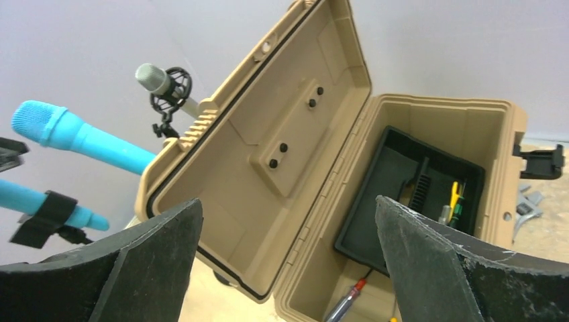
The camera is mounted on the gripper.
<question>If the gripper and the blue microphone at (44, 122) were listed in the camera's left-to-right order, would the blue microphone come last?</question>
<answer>no</answer>
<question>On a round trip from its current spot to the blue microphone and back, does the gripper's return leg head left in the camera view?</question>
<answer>no</answer>
